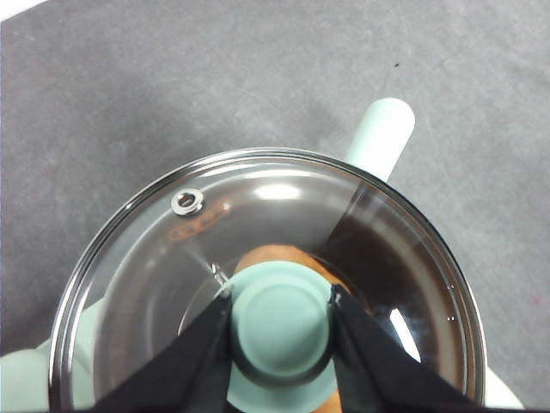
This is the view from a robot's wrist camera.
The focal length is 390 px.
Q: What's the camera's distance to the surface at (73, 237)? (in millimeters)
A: 314 mm.
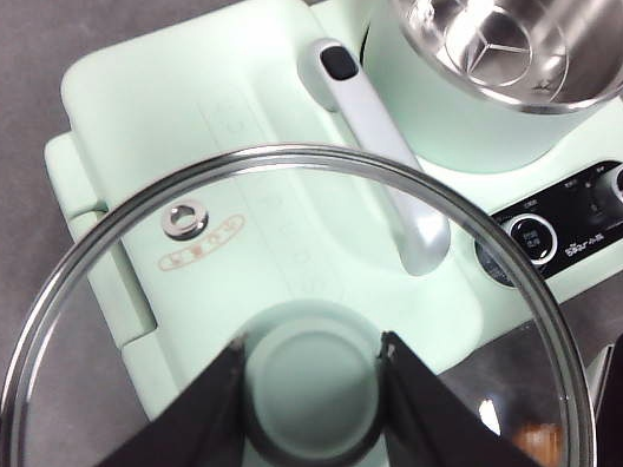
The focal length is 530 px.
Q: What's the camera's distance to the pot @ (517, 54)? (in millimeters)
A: 356 mm.
